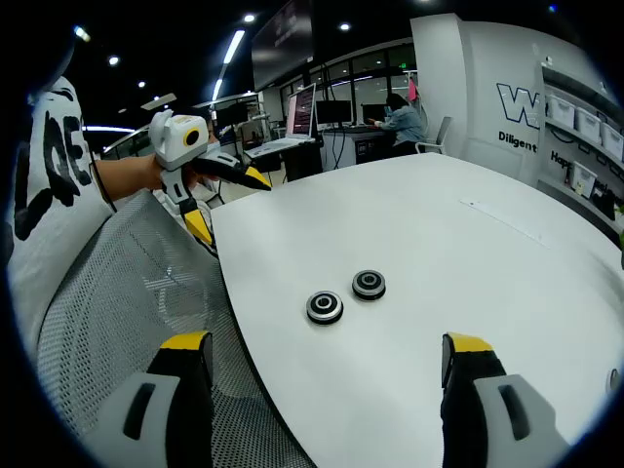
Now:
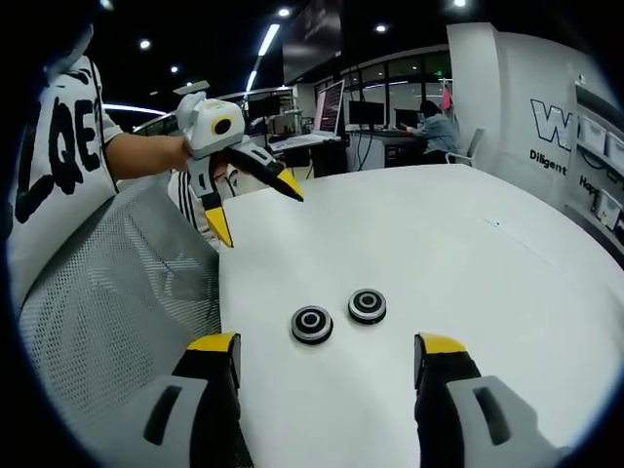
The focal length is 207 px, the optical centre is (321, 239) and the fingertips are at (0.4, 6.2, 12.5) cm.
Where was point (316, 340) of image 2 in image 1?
[330, 320]
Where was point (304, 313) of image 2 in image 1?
[317, 297]
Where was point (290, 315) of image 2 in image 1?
[301, 303]
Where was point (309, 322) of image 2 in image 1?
[323, 304]
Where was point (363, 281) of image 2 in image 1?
[360, 264]
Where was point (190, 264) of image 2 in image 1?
[195, 276]
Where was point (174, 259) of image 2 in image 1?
[179, 272]
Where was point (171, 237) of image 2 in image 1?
[173, 251]
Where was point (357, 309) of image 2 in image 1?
[361, 287]
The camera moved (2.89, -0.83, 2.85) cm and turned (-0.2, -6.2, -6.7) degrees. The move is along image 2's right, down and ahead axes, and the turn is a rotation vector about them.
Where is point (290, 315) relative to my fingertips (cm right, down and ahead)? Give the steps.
Same point in image 1: (301, 303)
Lens distortion: small
With the camera's turn undone = (301, 303) rotated by (0.2, 6.2, 6.7) degrees = (316, 300)
Parallax in x = 316 - 290 = 26 px
Pixels from centre = 316 - 321 = -5 px
Depth = (focal length * move right - pixels from centre * move ahead) / parallax = (207 * 2.89 - (-5) * 2.85) / 26 = (598.23 - (-14.25)) / 26 = 612.48 / 26 = 23.6 cm
Right of the camera: about -3.8 cm
Down from the camera: about 9.2 cm
From the fingertips = (right, down, depth) - fingertips = (-3.8, 9.2, 23.6) - (0.4, 6.2, 12.5) = (-4.2, 3.0, 11.1) cm
If I closed now, would that point be between the fingertips? no
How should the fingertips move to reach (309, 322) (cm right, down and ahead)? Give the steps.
Same point in image 1: (323, 304)
Lens distortion: small
With the camera's turn undone = (323, 304) rotated by (0.2, 6.2, 6.7) degrees = (338, 305)
Parallax in x = 338 - 309 = 29 px
Pixels from centre = 338 - 321 = 17 px
Depth = (focal length * move right - pixels from centre * move ahead) / parallax = (207 * 2.89 - 17 * 2.85) / 29 = (598.23 - 48.45) / 29 = 549.78 / 29 = 19.0 cm
Right of the camera: about -1.2 cm
Down from the camera: about 8.1 cm
From the fingertips = (right, down, depth) - fingertips = (-1.2, 8.1, 19.0) - (0.4, 6.2, 12.5) = (-1.6, 1.9, 6.5) cm
If I closed now, would that point be between the fingertips? no
